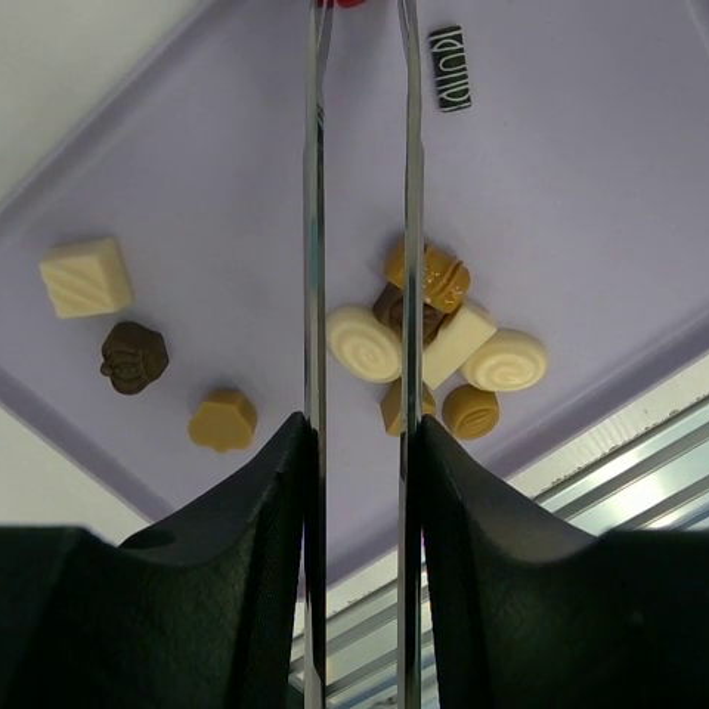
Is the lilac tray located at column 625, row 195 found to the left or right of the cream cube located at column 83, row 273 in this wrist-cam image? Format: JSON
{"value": "right"}
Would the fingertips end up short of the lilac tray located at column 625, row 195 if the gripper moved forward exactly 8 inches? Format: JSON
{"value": false}
